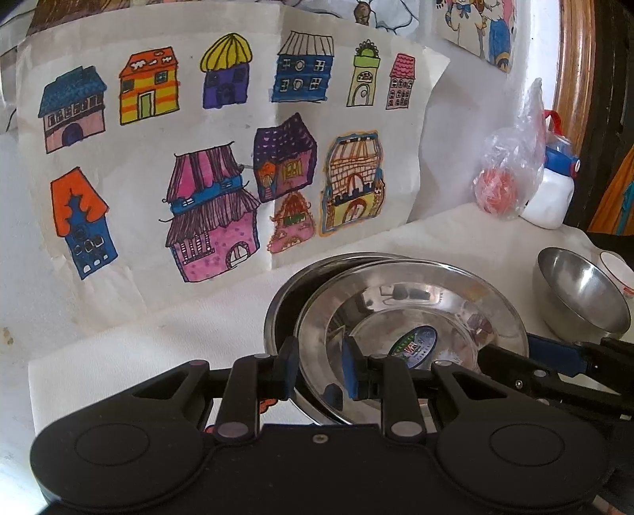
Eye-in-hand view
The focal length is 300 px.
<question>Tell me the distance from the viewpoint to the spot at column 440, row 221.</question>
<answer>approx. 377 mm</answer>
<question>Is the spot at column 234, row 389 nearer the camera than the spot at column 205, row 118 is?</question>
<answer>yes</answer>
<question>Give me the depth of the spot at column 213, row 249.</question>
<answer>approx. 235 mm</answer>
<question>Give the depth of the spot at column 366, row 264 relative to the camera.</question>
<answer>approx. 217 mm</answer>
<question>From where the camera stands, is the spot at column 457, row 187 or the spot at column 219, row 81 closer?</question>
<answer>the spot at column 219, row 81</answer>
